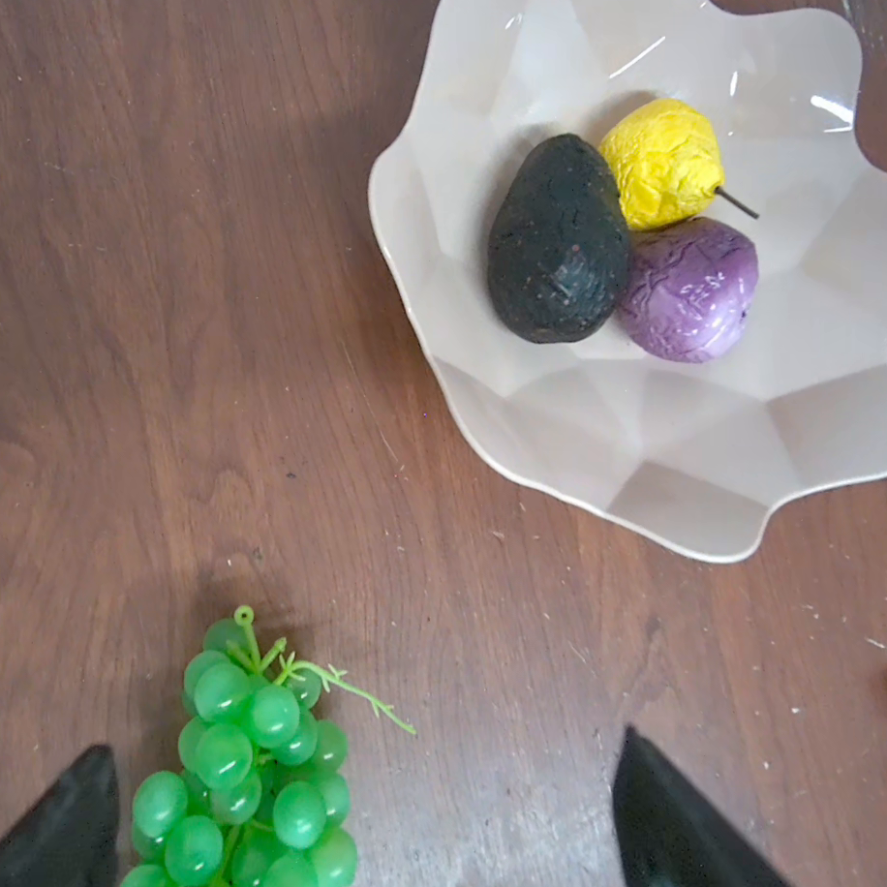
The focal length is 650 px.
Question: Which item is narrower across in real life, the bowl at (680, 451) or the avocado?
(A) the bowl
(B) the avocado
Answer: B

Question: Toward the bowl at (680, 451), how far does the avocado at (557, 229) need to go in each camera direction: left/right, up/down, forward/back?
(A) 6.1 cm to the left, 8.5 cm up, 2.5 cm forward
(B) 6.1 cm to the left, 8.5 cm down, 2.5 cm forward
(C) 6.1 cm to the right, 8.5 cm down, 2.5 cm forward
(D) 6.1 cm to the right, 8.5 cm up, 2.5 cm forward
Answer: C

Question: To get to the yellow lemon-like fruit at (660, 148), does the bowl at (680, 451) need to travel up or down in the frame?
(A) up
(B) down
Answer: A

